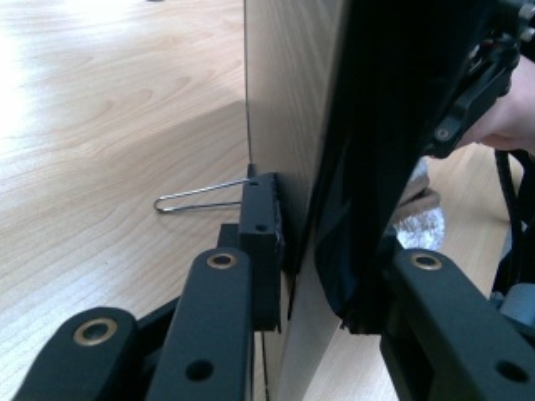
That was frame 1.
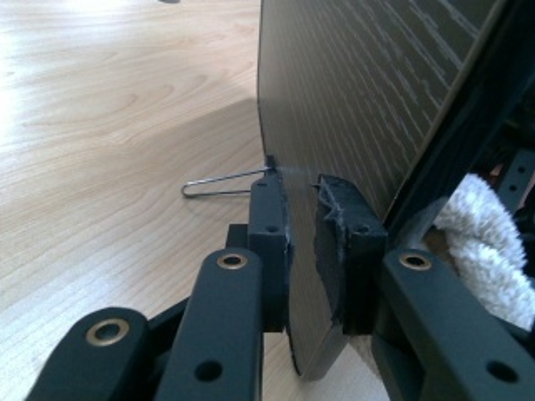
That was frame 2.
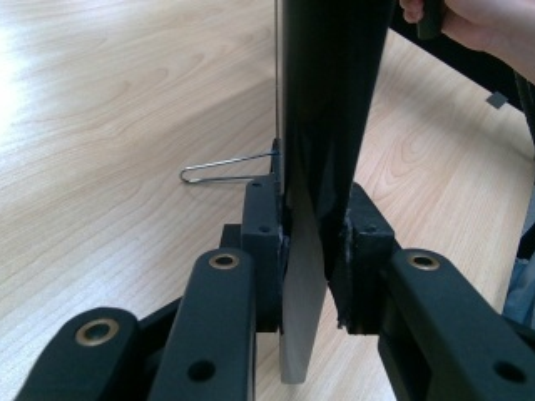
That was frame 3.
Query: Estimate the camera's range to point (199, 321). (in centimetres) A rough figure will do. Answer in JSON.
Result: {"result_cm": 6}
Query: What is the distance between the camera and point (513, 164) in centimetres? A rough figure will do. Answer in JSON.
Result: {"result_cm": 41}
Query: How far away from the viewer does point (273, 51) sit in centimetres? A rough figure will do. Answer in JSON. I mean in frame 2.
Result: {"result_cm": 29}
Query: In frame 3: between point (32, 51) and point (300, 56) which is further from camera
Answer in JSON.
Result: {"result": "point (32, 51)"}
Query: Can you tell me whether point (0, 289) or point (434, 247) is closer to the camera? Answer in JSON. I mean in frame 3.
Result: {"result": "point (0, 289)"}
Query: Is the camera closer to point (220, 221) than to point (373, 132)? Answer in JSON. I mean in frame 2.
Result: {"result": false}
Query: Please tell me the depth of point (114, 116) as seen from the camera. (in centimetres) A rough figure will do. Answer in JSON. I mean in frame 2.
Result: {"result_cm": 30}
